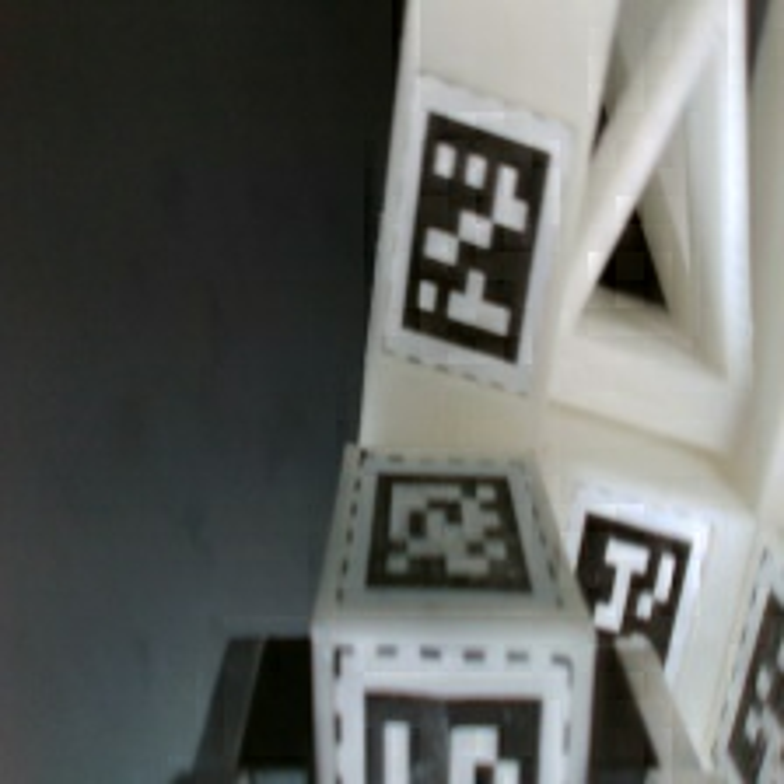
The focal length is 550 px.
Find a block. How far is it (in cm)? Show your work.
Location: (453, 635)
Edge pixels: (316, 616), (586, 616)
Apparent size = 586 − 316 = 270 px
Real size ≈ 3.1 cm
Depth = focal length × real size ÷ apparent size = 550 × 3.1 ÷ 270 = 6.3 cm
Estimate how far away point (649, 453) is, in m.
0.100
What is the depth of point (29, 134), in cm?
18.1
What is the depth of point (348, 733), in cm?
6.3
